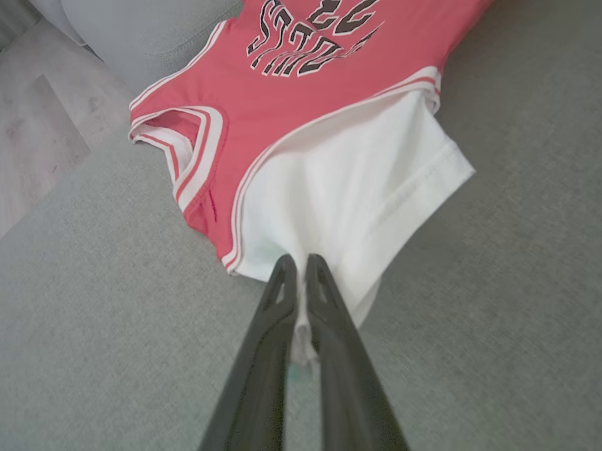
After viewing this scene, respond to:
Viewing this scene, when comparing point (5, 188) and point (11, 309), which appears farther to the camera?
point (5, 188)

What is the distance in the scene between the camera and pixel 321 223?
12.4 cm

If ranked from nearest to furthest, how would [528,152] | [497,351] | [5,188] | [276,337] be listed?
[276,337] < [497,351] < [528,152] < [5,188]

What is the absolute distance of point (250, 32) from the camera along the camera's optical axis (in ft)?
1.03

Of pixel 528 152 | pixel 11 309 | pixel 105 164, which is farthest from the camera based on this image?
pixel 105 164

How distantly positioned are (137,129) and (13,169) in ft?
4.53

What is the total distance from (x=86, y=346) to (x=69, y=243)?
10.6 centimetres

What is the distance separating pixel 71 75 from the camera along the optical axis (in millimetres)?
1536

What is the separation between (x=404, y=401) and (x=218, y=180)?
6.64 inches

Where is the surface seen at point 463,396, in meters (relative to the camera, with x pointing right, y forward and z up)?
(0.073, 0.132, -0.077)

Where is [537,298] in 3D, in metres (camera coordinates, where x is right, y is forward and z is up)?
(0.113, 0.142, -0.035)

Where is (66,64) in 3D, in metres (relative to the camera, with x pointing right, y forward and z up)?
(-1.276, 1.649, 0.882)

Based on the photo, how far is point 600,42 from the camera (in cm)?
19.4

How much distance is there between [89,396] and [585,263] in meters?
0.29

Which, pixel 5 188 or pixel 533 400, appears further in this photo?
pixel 5 188

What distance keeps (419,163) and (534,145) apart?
0.10m

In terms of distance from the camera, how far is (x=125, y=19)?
603 mm

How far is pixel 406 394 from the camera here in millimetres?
138

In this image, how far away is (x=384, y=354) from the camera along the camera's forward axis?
5.77 inches

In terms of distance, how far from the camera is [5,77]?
1956 millimetres

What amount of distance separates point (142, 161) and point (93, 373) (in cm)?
18.2

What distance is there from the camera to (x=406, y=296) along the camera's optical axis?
0.16m

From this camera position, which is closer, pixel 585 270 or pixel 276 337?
pixel 276 337
